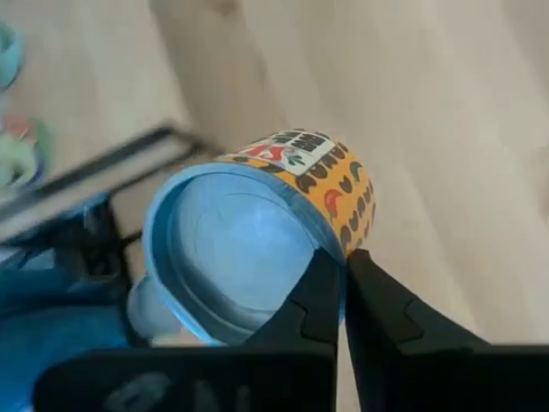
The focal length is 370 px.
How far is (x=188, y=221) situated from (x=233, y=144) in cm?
30.3

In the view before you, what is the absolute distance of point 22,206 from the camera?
26.8 centimetres

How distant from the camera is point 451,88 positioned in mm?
341

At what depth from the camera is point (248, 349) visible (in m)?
0.035

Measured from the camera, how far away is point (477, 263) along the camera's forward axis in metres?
0.320

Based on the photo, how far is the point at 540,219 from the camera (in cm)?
30.5

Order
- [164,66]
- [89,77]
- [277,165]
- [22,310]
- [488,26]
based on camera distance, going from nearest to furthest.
1. [277,165]
2. [164,66]
3. [89,77]
4. [488,26]
5. [22,310]

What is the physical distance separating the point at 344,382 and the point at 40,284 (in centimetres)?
31.7

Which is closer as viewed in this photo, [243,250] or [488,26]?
[243,250]

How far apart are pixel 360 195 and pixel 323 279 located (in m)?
0.054

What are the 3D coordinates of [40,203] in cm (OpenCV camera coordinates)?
(-15.7, -0.2, 26.3)

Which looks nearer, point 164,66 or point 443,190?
point 164,66

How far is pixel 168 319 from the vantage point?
1.192 ft

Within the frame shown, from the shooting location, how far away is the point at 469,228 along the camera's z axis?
32.5 cm

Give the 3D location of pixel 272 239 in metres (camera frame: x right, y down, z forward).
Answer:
(0.000, 0.010, 0.113)

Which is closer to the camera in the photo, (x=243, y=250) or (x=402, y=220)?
(x=243, y=250)

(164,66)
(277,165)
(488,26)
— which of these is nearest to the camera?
(277,165)

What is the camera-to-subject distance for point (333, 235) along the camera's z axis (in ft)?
0.316

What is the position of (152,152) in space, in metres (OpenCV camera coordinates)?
(-0.077, -0.034, 0.244)

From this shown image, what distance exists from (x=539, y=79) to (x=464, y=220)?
145mm

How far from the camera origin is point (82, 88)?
11.75 inches

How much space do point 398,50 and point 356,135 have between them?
95 mm

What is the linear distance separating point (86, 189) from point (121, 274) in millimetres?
194
